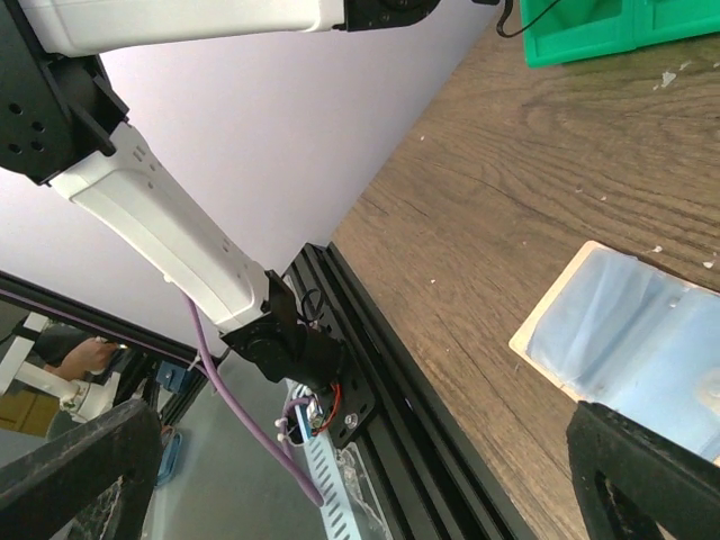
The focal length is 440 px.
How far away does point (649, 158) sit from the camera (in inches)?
13.36

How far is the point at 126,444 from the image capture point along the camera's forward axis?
8.3 centimetres

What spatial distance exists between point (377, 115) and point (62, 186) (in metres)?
0.516

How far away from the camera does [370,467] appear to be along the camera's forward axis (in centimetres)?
40.9

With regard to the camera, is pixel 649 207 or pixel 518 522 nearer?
pixel 518 522

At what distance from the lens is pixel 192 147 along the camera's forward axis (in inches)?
25.80

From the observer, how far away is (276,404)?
600mm

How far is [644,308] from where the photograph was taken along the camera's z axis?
0.280 meters

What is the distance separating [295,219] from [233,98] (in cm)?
21.5

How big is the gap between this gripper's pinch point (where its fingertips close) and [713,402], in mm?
233

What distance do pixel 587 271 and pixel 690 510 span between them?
27.8 centimetres

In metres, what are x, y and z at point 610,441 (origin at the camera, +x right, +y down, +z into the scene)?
(0.046, 0.031, 0.080)

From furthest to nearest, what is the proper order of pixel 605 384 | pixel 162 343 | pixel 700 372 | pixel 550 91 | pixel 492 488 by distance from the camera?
pixel 162 343, pixel 550 91, pixel 492 488, pixel 605 384, pixel 700 372

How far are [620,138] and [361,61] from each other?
16.92 inches

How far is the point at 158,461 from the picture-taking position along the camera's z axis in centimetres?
9.6

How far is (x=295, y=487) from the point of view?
0.483 metres

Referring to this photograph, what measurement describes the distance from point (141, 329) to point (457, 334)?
0.597m

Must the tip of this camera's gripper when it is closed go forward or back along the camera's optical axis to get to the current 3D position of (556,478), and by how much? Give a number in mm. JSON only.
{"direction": "forward", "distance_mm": 189}

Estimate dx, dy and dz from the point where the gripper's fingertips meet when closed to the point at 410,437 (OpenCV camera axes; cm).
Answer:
(4.5, 11.5, 29.6)

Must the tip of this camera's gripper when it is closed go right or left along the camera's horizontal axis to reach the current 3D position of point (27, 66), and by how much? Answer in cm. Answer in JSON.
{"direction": "left", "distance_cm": 18.8}

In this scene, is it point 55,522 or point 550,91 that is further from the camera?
point 550,91

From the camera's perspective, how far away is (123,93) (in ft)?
1.953

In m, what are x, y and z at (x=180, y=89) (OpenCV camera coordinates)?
(-0.250, -0.255, 0.616)

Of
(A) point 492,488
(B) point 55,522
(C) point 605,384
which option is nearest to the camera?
(B) point 55,522

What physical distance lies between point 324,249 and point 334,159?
0.151 metres

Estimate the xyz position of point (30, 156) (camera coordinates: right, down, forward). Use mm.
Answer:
(-208, -72, 277)

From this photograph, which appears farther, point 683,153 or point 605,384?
point 683,153
